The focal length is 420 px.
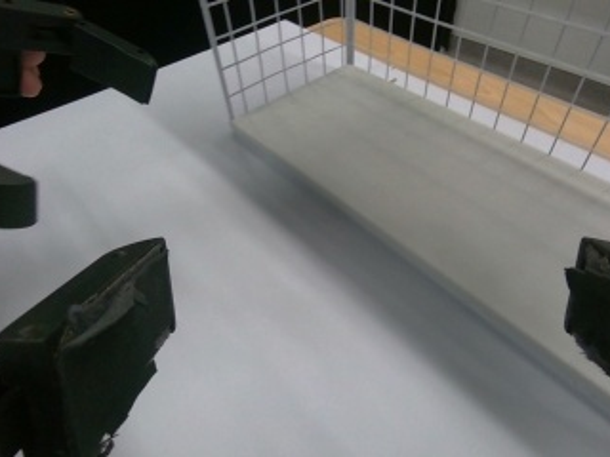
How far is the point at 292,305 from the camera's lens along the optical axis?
265 mm

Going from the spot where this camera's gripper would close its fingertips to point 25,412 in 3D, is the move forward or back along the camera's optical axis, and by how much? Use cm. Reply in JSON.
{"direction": "back", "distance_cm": 5.2}

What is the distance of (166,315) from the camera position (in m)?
0.090

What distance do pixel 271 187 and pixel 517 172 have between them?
0.193m

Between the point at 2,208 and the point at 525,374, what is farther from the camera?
the point at 525,374

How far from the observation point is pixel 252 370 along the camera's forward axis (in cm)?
23.8

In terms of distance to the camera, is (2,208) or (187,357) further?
(187,357)

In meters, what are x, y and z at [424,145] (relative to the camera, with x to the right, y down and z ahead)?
(0.099, -0.068, 0.336)

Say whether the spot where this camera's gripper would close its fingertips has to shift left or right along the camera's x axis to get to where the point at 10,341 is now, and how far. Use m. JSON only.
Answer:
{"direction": "left", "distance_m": 0.056}

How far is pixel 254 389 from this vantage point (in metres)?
0.231

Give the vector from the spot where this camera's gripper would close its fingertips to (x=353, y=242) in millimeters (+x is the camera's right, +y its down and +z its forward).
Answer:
(19, 2, 183)

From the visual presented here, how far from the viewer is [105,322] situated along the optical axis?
0.069 metres

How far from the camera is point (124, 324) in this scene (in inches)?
2.92

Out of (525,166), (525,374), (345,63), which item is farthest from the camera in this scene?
(345,63)

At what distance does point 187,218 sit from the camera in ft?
1.075

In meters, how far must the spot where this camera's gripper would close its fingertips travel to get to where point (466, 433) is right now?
0.148

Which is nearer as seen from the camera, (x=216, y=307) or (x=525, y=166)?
(x=216, y=307)

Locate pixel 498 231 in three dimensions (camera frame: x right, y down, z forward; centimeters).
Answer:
(13.0, 0.2, 26.9)

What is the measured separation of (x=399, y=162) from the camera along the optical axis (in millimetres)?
324

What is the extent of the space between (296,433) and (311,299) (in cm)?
8.1

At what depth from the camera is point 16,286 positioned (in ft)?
0.976

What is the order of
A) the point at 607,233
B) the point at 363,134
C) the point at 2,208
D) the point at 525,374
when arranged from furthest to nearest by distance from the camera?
the point at 363,134 → the point at 607,233 → the point at 525,374 → the point at 2,208

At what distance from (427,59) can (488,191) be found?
244 millimetres

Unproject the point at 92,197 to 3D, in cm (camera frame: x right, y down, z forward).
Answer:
(-17.5, -2.6, 35.3)

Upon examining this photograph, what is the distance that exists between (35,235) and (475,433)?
33.4 centimetres

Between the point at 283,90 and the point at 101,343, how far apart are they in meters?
0.395

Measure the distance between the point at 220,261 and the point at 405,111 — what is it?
0.701ft
